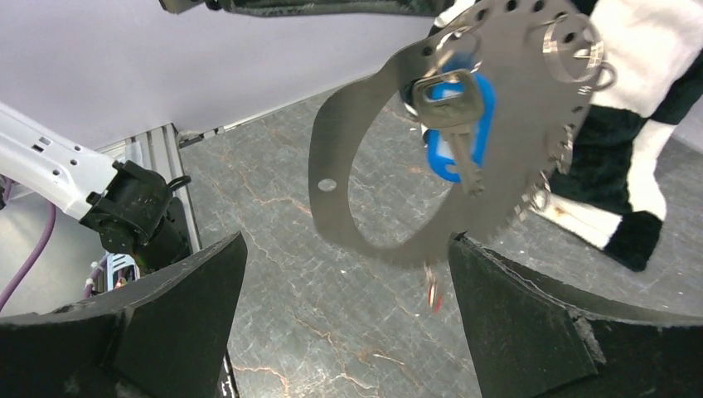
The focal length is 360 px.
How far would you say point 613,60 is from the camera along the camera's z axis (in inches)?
15.15

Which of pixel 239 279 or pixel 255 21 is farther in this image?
pixel 255 21

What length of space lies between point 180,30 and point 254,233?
37.8cm

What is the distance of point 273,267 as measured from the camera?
1.555 ft

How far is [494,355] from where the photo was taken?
102 mm

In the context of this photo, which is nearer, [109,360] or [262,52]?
[109,360]

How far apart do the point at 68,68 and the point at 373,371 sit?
650mm

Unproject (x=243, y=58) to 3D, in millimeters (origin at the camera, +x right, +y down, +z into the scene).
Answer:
(-202, -270, 679)

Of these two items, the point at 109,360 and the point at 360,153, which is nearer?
the point at 109,360

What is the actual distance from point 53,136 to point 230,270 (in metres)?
0.357

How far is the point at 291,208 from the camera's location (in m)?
0.533

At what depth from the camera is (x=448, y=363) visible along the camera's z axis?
14.86 inches

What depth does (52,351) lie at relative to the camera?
0.053 metres

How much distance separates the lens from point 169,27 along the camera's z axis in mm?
592

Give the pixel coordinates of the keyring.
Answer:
(390,247)

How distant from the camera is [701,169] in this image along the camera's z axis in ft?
1.638

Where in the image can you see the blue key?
(458, 124)

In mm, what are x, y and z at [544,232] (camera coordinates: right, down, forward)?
(252, 42, 463)

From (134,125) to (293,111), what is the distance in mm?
305
